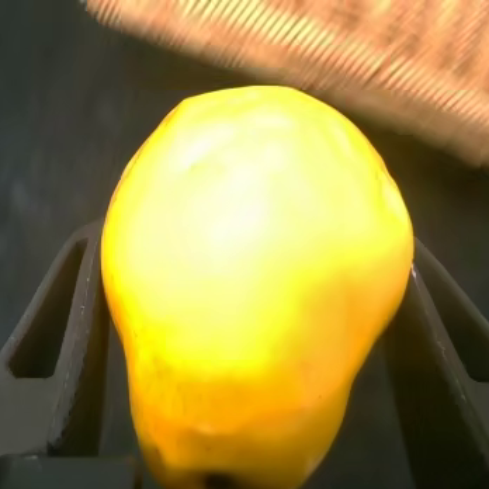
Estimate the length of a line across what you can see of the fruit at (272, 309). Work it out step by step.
Actual size ≈ 5.7 cm
Edges: (104, 227), (365, 355)
Size in the image = √((365 − 104)² + (355 − 227)²) = 291 px
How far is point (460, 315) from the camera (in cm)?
9.8
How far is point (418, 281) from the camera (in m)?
0.105
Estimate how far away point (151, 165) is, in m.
0.089
